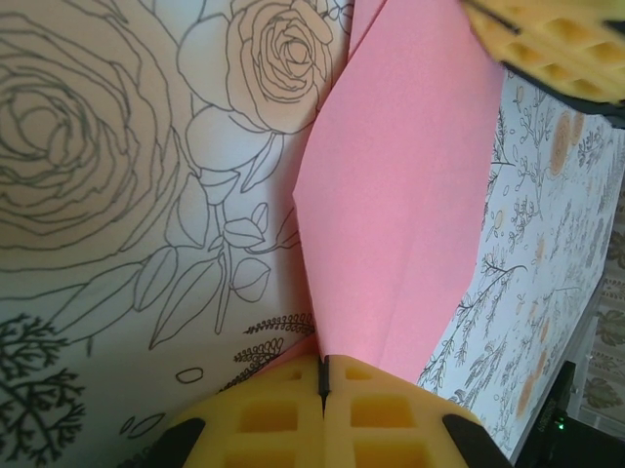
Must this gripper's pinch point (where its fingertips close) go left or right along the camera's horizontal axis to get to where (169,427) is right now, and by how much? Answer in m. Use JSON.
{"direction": "left", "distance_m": 0.026}

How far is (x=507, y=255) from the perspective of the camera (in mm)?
196

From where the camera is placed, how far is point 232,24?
0.06m

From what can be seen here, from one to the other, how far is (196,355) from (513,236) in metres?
0.18

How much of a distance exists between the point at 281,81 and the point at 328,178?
0.02m

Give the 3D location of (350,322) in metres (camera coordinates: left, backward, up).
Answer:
(-0.009, -0.101, -0.023)

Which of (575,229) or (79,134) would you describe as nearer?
(79,134)

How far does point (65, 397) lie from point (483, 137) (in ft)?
0.47

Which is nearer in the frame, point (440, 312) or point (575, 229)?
point (440, 312)

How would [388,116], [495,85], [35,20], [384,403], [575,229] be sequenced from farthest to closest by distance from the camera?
[575,229]
[495,85]
[388,116]
[384,403]
[35,20]

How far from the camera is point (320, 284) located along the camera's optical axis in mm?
89

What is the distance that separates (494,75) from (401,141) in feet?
0.20

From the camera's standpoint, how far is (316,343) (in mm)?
94

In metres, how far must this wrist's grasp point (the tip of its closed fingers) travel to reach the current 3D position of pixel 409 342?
0.05

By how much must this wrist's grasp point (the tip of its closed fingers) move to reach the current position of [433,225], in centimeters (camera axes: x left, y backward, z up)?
(-3.7, -3.3, 3.7)

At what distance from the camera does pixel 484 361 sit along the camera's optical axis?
0.20 metres

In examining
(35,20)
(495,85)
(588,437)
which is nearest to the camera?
(35,20)

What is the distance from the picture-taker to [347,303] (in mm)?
98

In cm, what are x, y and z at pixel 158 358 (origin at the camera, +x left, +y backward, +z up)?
(2.7, -6.4, -2.1)

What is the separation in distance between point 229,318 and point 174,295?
1.3 cm

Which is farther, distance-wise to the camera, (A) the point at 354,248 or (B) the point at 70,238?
(A) the point at 354,248

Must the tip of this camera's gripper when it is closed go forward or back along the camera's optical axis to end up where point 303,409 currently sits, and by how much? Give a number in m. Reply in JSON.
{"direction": "back", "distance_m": 0.028}

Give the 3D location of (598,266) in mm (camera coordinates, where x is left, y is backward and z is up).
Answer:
(-370, -493, -42)

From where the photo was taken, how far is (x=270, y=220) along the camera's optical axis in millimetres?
76

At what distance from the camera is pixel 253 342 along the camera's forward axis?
0.08 meters

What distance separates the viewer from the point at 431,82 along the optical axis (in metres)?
0.11

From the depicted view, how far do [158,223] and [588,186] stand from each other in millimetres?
373
